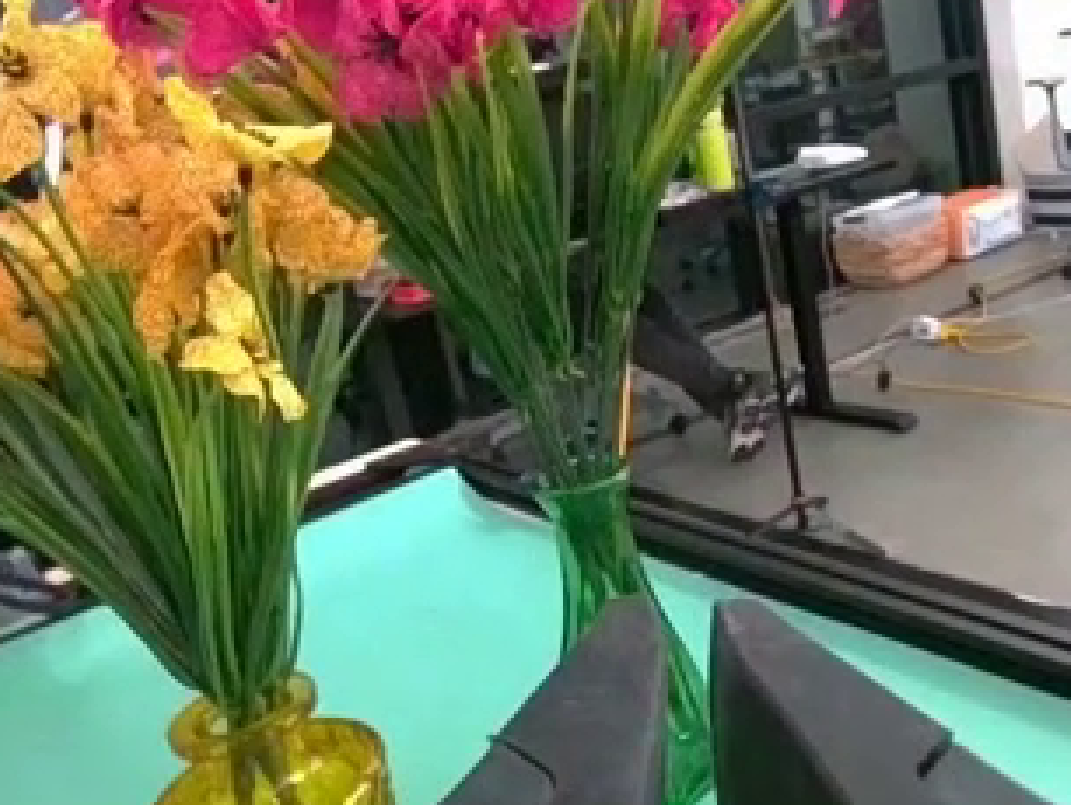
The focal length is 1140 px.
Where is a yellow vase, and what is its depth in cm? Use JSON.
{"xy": [271, 796], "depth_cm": 32.7}
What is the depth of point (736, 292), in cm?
380.5
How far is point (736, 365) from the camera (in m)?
3.63
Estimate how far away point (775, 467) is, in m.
3.11
